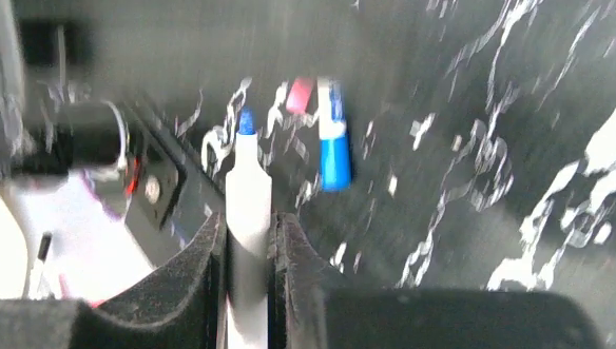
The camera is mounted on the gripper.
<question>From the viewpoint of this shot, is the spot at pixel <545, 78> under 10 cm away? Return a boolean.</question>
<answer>false</answer>
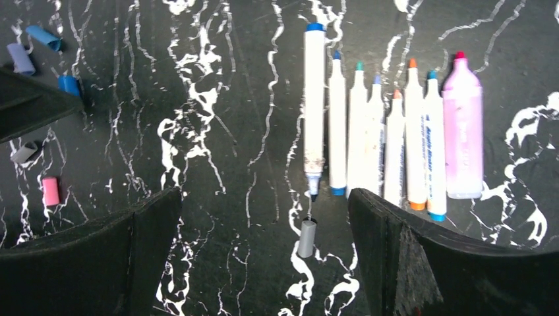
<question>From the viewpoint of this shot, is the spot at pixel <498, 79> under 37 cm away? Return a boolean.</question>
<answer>true</answer>
